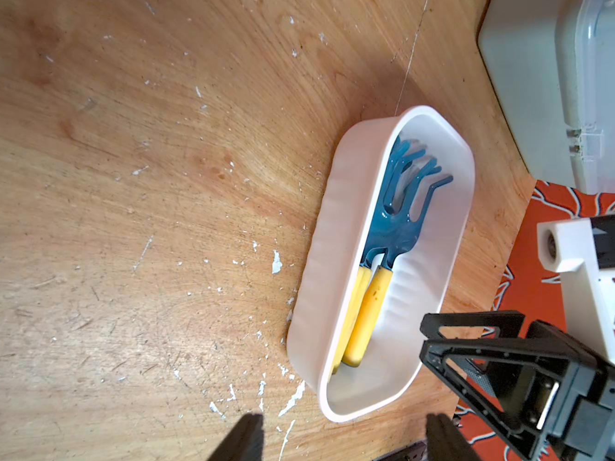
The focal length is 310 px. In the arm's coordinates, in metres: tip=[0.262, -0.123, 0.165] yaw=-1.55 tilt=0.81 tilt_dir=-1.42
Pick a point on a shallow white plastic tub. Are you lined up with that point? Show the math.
Shallow white plastic tub: at (371, 385)
Spot straight below the gripper: (166, 275)
Offset right in the picture ~ 0.146 m
Offset up in the picture ~ -0.147 m
Picture right, in the arm's axes = (cos(yaw), sin(yaw)) = (cos(-1.55), sin(-1.55)) = (0.021, -1.000)
Picture up, in the arm's axes = (-sin(yaw), cos(yaw)) = (1.000, 0.021)
Move = offset right * picture right + offset up * picture up = 0.146 * (0.021, -1.000) + (-0.147) * (1.000, 0.021) = (-0.144, -0.149) m
Target = tip + move = (0.262, -0.123) + (-0.144, -0.149) = (0.118, -0.272) m
Length of the move = sqrt((-0.144)**2 + (-0.149)**2) = 0.207 m
Lined up (within 0.02 m)? 0.207 >= 0.02, so no
